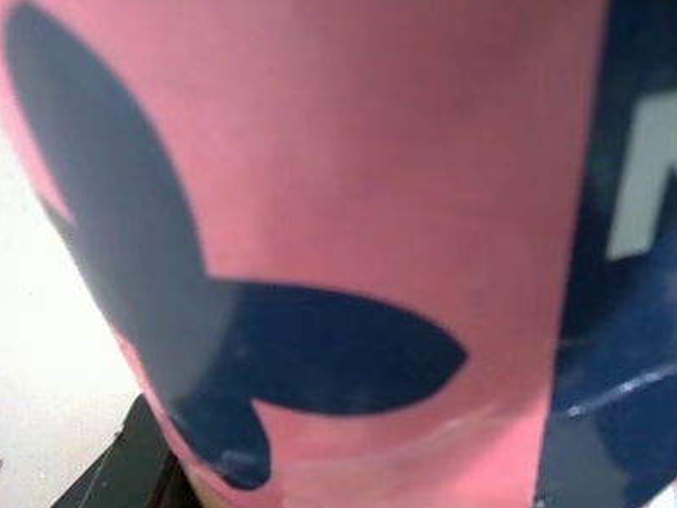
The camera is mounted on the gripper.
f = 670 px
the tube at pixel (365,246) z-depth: 0.042 meters.
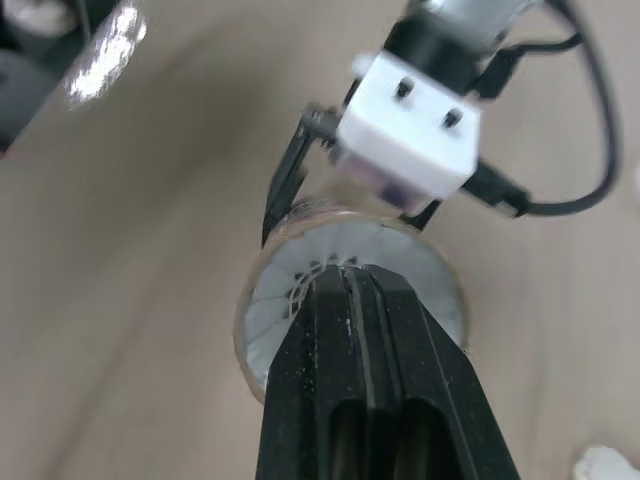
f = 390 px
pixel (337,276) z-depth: 0.084 meters.
